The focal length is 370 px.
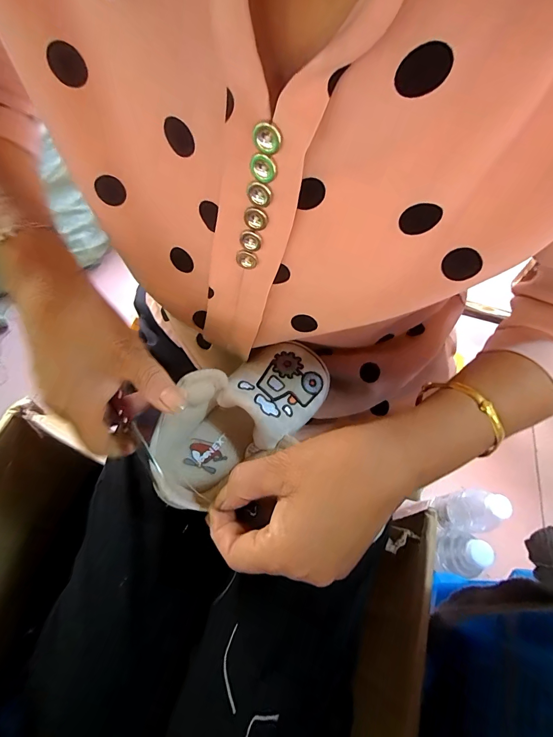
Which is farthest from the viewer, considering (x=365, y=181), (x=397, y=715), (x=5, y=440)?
(x=5, y=440)

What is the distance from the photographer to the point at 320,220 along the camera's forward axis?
181 mm

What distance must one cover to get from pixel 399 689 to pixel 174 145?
0.46 meters

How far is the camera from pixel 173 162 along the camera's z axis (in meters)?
0.19

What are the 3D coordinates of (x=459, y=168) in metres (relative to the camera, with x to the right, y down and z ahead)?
(0.074, -0.081, 0.148)

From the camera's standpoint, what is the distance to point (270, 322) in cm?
25.0

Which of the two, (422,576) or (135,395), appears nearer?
(135,395)

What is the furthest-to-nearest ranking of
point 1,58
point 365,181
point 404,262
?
point 1,58 > point 404,262 > point 365,181

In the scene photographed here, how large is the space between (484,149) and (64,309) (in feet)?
0.73

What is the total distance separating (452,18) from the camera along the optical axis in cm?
11.7

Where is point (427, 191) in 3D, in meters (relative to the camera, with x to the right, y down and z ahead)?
(0.065, -0.076, 0.157)

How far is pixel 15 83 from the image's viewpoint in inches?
9.88

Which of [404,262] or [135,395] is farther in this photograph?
[135,395]

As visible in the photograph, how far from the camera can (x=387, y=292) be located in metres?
0.20

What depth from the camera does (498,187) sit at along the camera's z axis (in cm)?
14.9

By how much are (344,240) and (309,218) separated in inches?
0.83

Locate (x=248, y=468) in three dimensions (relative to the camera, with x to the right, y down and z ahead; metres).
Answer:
(-0.016, 0.059, 0.215)

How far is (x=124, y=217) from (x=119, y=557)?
234 mm

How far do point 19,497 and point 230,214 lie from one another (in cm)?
48.4

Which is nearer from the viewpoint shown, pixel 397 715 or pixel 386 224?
pixel 386 224

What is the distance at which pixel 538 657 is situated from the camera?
27.6 centimetres

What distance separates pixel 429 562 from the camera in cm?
37.7

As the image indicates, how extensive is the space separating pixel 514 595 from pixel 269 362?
270mm
